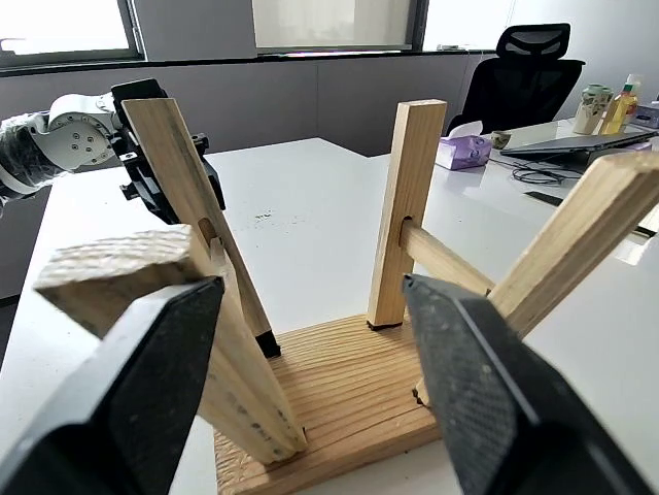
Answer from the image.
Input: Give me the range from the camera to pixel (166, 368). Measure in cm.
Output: 6.9 centimeters
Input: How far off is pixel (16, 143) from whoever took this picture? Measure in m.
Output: 0.311 meters
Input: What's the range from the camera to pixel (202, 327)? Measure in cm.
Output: 8.5 centimeters
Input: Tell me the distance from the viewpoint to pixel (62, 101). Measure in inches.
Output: 12.5 inches
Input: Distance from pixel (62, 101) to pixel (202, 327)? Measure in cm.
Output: 37.9 centimeters
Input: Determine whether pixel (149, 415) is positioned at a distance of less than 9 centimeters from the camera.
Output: yes
